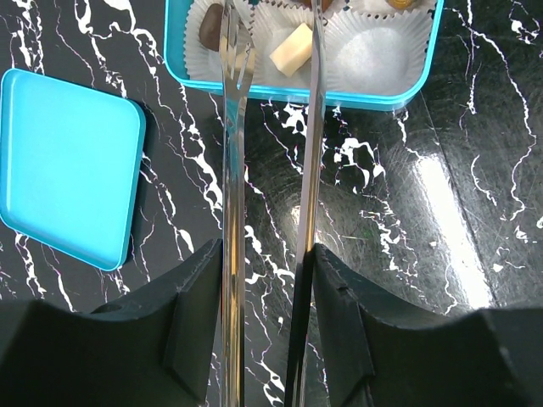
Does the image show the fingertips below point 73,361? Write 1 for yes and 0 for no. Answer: 0
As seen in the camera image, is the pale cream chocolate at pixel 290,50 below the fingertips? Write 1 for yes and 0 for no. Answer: 0
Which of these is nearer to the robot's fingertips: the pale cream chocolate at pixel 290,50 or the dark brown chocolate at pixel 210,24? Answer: pale cream chocolate
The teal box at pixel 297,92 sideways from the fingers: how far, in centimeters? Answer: 1.8 to the right
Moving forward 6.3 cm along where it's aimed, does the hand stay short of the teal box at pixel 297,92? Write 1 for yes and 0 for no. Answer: 1
